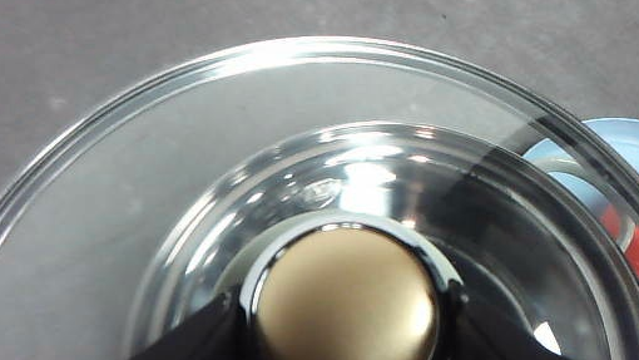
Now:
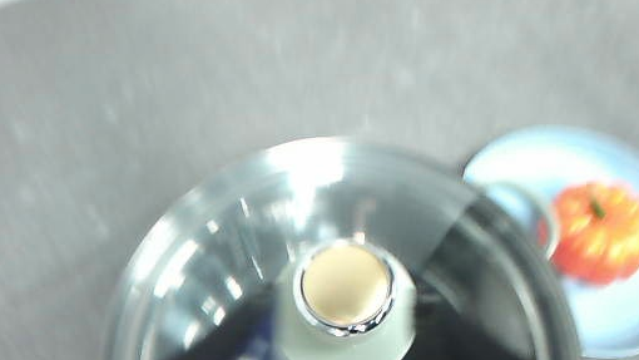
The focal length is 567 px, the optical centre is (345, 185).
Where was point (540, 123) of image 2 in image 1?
[605, 111]
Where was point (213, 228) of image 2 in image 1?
[254, 204]
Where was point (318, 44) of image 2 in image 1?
[365, 21]
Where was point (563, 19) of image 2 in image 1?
[630, 1]
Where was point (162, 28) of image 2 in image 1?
[203, 1]
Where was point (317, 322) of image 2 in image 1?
moved
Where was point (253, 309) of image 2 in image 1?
on the gripper
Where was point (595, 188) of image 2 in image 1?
out of view
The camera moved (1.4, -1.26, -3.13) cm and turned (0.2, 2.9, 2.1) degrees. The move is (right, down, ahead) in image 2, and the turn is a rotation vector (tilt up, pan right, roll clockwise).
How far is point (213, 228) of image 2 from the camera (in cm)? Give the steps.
In image 1: (254, 204)
Lens distortion: small
With the camera's turn undone = (254, 204) rotated by (-0.2, -2.9, -2.1) degrees = (225, 210)
Parallax in y = 210 - 228 = -18 px
Pixels from centre = 210 - 185 = 25 px
Depth = (focal length * move down - pixels from centre * move ahead) / parallax = (567 * (-1.26) - 25 * (-3.13)) / (-18) = (-714.42 - (-78.25)) / (-18) = -636.17 / (-18) = 35.3 cm
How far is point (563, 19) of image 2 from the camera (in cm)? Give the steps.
In image 1: (630, 1)
Lens distortion: small
With the camera's turn undone = (630, 1) rotated by (-0.2, -2.9, -2.1) degrees = (588, -2)
Parallax in x = 588 - 563 = 25 px
Pixels from centre = 588 - 345 = 243 px
Depth = (focal length * move right - pixels from centre * move ahead) / parallax = (567 * 1.4 - 243 * (-3.13)) / 25 = (793.8 - (-760.59)) / 25 = 1554.39 / 25 = 62.2 cm
